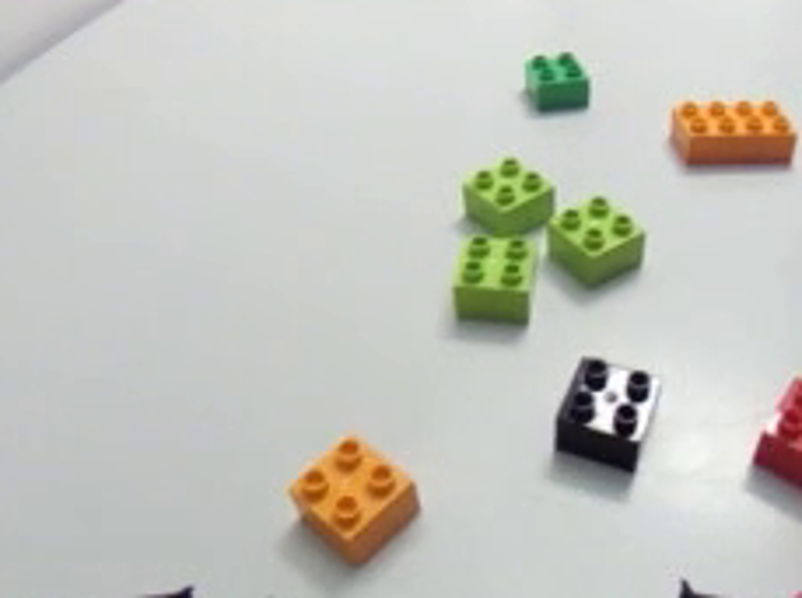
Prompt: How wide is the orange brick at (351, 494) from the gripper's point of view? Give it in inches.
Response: 1.4 in, roughly.

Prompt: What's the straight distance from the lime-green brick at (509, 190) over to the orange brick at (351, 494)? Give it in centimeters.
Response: Looks like 17.0 cm.

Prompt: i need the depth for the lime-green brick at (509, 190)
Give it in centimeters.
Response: 35.3 cm from the camera.

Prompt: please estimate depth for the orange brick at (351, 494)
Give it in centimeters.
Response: About 25.9 cm.

